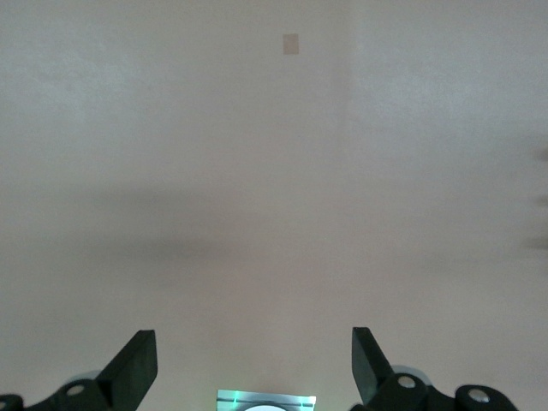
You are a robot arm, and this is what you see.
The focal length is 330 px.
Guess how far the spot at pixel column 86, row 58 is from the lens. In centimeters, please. 52.2 centimeters.
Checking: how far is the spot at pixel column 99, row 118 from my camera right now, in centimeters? 54.1 centimeters.
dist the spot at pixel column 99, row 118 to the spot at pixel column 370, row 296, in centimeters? 55.6 centimeters.
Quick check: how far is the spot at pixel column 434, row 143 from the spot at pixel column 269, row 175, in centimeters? 27.6 centimeters.
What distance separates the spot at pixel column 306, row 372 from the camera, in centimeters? 63.6 centimeters.
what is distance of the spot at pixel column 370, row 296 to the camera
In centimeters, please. 59.9 centimeters.
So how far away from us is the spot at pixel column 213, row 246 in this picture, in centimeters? 58.5 centimeters.
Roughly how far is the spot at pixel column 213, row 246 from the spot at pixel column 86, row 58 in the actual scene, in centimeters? 36.4 centimeters.
